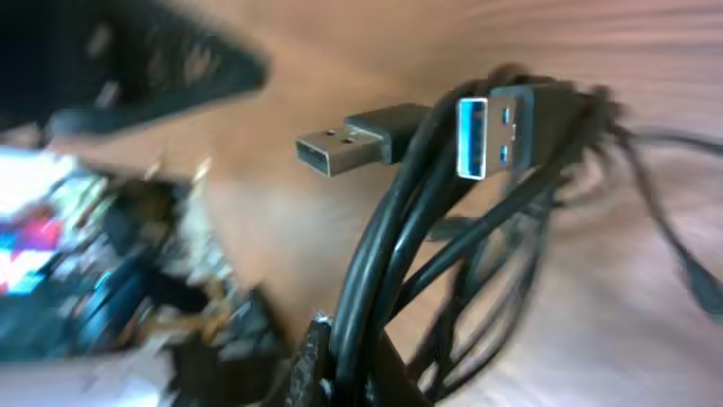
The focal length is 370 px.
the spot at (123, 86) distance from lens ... 0.152 m
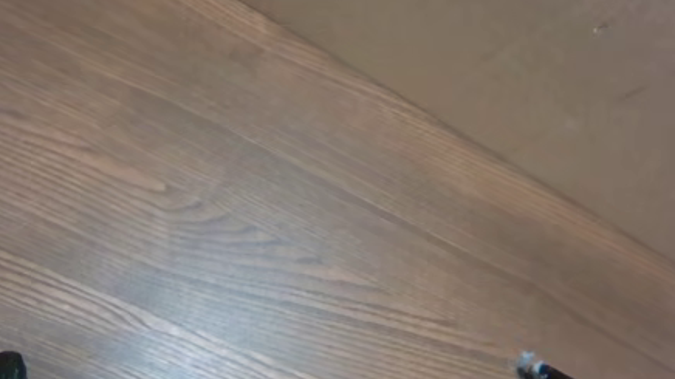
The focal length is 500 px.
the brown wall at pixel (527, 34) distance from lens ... 0.556 m
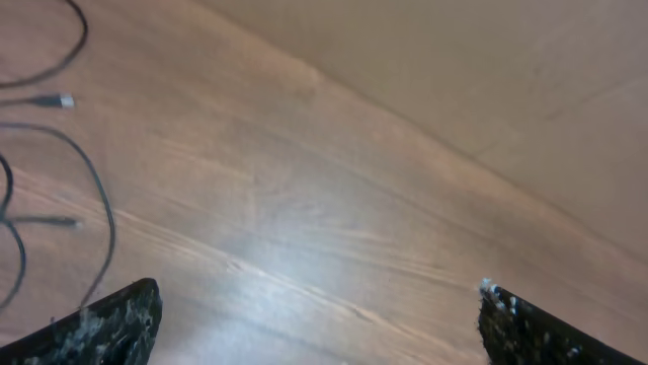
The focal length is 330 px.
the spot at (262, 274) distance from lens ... 0.478 m
